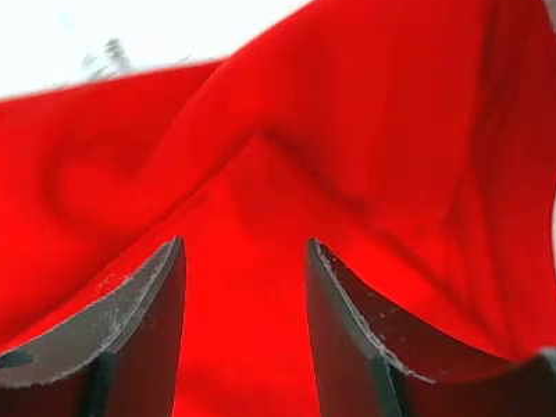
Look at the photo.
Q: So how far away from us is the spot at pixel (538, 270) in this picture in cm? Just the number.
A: 20.3
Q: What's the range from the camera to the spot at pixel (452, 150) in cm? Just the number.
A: 18.3
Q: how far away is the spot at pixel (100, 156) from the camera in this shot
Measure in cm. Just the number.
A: 20.5
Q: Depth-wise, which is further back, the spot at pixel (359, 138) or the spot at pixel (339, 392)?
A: spot at pixel (359, 138)
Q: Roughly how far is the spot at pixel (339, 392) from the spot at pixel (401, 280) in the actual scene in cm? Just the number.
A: 10.6
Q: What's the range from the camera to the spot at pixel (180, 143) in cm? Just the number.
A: 19.5
